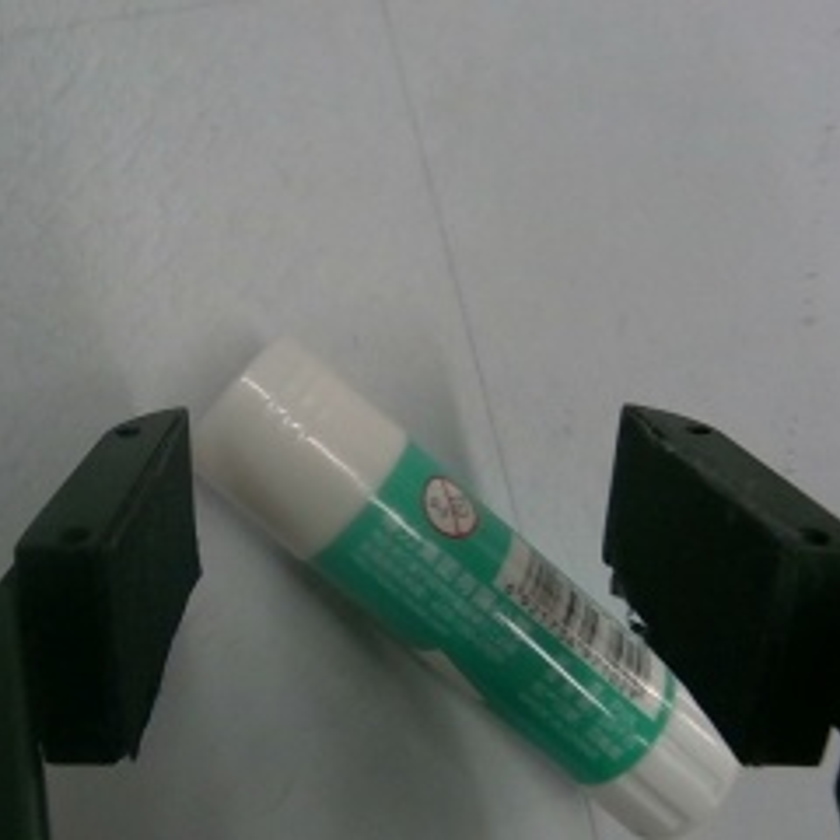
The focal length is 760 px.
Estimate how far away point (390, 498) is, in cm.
11.2
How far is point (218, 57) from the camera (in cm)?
13.9
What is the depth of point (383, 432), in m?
0.117
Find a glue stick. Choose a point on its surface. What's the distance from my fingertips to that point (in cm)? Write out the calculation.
Where the fingertips would meet: at (394, 463), depth ≈ 11.2 cm
Glue stick: at (306, 456), depth ≈ 11.3 cm
Forward = object depth − fingertip depth = 11.3 − 11.2 = 0.1 cm
Right of the fingertips ≈ -1.3 cm
Down from the fingertips ≈ -0.1 cm
Distance = √(forward² + right² + down²) = √(0.1² + (-1.3)² + (-0.1)²) = 1.3 cm
